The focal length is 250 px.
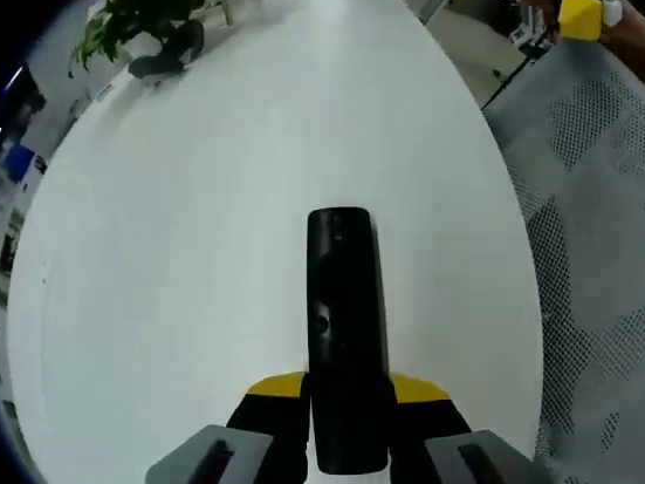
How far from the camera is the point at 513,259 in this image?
14.2 cm

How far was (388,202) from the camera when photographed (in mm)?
172

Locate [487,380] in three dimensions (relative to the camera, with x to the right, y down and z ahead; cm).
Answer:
(10.3, 8.9, 11.4)

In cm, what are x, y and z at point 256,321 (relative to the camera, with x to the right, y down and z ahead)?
(-4.3, 5.0, 15.0)

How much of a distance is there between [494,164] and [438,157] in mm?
57

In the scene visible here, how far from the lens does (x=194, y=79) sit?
0.306 meters

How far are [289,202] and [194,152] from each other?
13.3 cm

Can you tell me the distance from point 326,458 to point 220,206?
0.187m

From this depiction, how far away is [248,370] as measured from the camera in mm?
138

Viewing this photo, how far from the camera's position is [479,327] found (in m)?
0.129

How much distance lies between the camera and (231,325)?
0.494 ft

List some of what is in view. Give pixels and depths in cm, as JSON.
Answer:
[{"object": "white table", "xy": [199, 243], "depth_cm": 17.8}]

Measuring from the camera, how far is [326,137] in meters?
0.203

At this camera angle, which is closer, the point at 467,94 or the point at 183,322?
the point at 183,322

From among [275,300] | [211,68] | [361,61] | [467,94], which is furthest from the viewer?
[211,68]

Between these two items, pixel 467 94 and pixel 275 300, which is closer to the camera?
pixel 275 300

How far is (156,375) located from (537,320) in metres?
0.291

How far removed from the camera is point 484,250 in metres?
0.148
